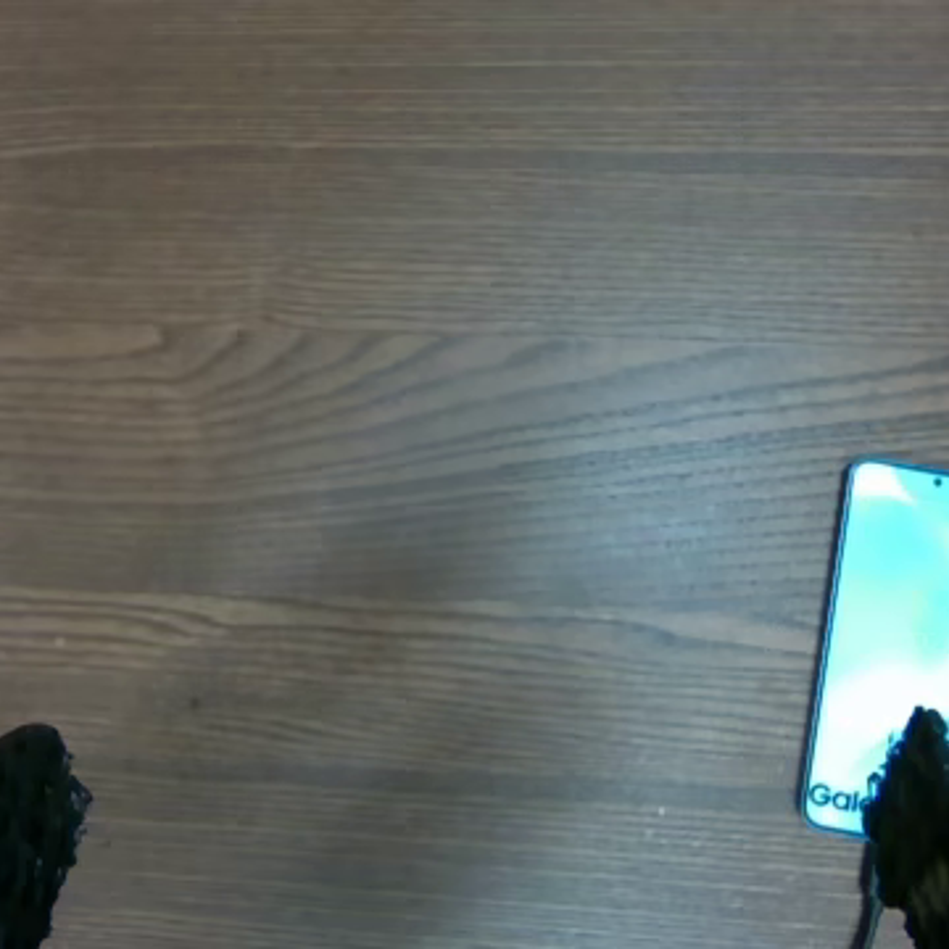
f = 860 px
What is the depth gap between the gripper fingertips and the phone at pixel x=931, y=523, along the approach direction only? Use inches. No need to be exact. 10 in
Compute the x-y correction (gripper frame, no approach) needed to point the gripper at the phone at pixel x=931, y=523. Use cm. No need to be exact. right by 19 cm, down by 11 cm
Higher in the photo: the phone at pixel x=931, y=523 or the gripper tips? the phone at pixel x=931, y=523
